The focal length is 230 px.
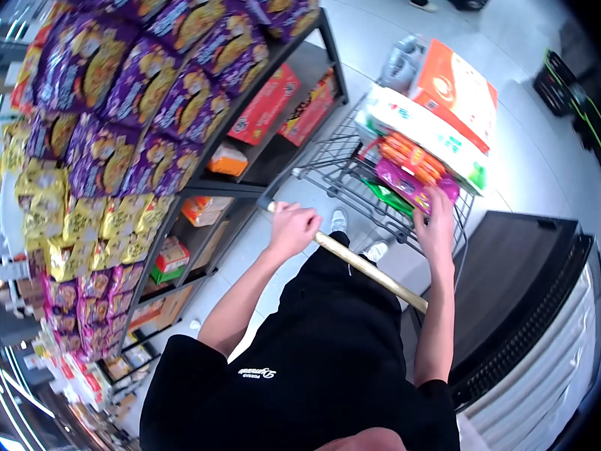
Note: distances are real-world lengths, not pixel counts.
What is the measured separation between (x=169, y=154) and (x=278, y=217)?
0.368 meters

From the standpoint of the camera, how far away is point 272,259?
435 millimetres

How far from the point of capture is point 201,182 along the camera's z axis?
0.763 meters

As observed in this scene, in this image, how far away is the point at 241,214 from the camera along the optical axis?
1473 mm

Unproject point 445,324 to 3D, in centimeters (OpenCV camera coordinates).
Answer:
(28.0, 18.6, 34.5)

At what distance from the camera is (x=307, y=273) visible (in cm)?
66.0

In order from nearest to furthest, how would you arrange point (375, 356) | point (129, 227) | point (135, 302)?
point (375, 356) < point (129, 227) < point (135, 302)

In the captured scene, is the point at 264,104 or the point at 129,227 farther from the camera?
the point at 264,104

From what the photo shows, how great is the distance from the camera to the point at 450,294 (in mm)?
359

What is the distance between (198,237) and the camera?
3.861ft

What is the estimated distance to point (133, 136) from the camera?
1.312ft

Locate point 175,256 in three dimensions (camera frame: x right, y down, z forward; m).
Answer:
(-0.678, 0.168, 1.113)

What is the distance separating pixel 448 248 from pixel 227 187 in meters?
0.803

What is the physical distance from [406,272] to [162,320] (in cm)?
202.3

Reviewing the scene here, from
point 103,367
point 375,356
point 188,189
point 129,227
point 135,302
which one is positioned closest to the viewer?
point 375,356

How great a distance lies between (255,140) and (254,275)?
2.241ft

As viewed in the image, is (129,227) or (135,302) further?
(135,302)

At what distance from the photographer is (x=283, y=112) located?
917 mm

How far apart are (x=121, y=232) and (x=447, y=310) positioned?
0.895m

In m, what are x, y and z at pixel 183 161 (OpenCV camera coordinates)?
(-0.346, -0.191, 0.602)

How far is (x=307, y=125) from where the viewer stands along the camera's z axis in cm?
117.3

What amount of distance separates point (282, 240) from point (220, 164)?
567 mm
